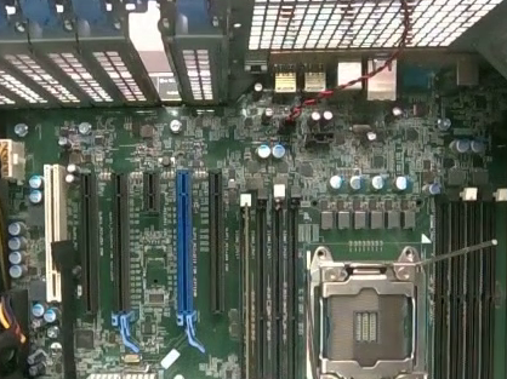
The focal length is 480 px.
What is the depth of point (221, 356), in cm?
31.2
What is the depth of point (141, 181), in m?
0.309
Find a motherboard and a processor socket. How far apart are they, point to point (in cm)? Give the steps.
Motherboard: at (315, 253), depth ≈ 30.6 cm
Processor socket: at (360, 332), depth ≈ 30.6 cm
Difference in the image plane ≈ 5.8 cm
Depth difference = 30.6 - 30.6 = 0.0 cm
Straight-line distance = √(difference in the image plane² + depth difference²) = √(5.8² + 0.0²) = 5.8 cm
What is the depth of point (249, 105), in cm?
30.6
